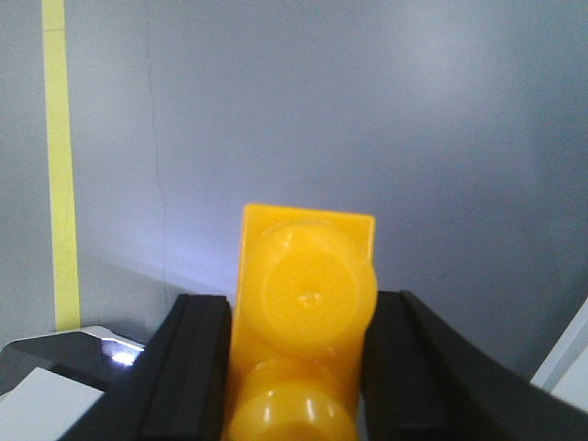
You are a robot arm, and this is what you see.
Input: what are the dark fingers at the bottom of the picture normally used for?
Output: they're used for gripping and holding things.
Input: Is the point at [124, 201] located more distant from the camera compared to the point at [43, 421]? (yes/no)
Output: yes
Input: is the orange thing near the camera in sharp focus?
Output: no, it looks soft and blurry.
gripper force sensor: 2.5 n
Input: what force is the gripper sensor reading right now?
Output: 2.5 n
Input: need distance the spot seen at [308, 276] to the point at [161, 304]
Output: ~38.9in
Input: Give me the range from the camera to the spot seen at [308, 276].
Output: ~4.3in
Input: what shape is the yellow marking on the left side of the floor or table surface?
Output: it's a long, straight, narrow strip.
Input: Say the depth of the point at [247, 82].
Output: ~43.6in
